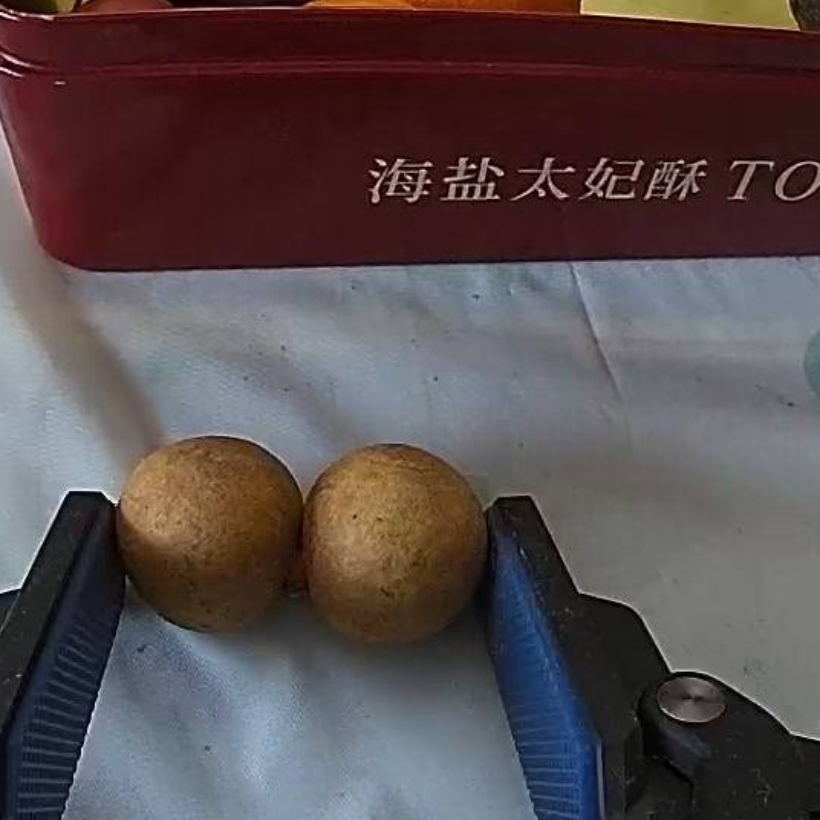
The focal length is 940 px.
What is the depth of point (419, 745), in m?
0.11
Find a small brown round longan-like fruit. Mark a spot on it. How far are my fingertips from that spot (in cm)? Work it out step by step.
Where the fingertips would meet: pixel (296, 518), depth: about 13.1 cm
Small brown round longan-like fruit: pixel (396, 523), depth: about 10.5 cm
Ahead = object depth - fingertip depth = 10.5 - 13.1 = -2.6 cm
Right of the fingertips: about 1.2 cm
Down from the fingertips: about -0.6 cm
Distance = sqrt(ahead^2 + right^2 + down^2) = sqrt((-2.6)^2 + 1.2^2 + (-0.6)^2) = 2.9 cm
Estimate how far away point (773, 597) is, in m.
0.12
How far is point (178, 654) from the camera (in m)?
0.12
